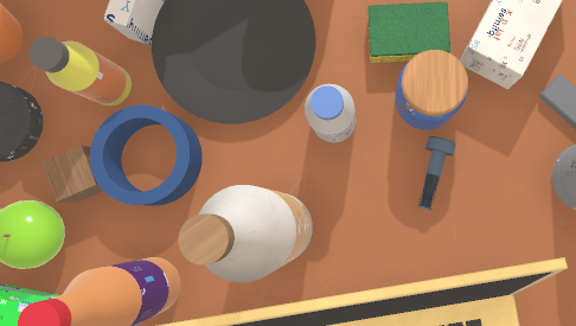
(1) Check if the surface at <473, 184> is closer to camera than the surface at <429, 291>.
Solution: Nope.
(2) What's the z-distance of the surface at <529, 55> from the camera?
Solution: 58.5 centimetres.
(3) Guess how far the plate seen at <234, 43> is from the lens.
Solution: 69.2 centimetres.
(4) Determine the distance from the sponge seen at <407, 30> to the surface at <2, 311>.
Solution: 51.5 centimetres.
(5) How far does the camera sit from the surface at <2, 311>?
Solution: 68.2 centimetres.
